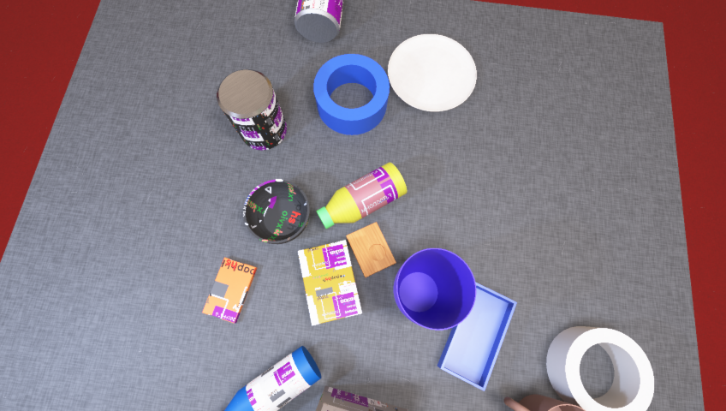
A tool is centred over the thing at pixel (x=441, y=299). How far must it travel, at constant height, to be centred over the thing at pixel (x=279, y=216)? 22.7 cm
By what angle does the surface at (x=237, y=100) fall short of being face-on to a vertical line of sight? 0 deg
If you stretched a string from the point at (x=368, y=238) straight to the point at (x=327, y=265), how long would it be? 7.5 cm
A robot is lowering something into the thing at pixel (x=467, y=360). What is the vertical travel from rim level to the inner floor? 1.9 cm
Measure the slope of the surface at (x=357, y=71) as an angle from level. 90 deg
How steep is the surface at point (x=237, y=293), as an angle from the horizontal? 0 deg
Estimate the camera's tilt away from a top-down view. 15 deg
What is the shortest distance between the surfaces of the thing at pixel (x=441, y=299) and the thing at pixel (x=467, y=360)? 2.9 cm
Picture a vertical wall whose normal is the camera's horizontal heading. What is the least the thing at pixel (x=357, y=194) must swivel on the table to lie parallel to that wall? 30 deg
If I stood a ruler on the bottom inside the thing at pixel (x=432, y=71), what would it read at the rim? 0.9 cm
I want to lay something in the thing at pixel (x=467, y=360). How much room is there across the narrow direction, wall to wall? 5.5 cm
